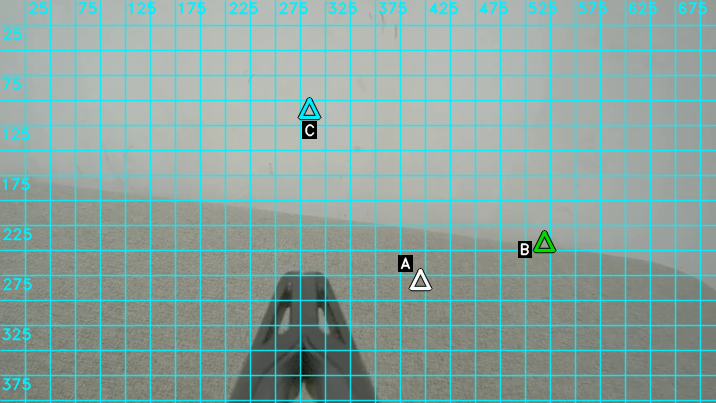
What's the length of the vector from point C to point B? about 413 millimetres
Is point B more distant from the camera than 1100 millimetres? no
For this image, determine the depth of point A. about 378 millimetres
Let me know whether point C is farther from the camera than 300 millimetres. yes
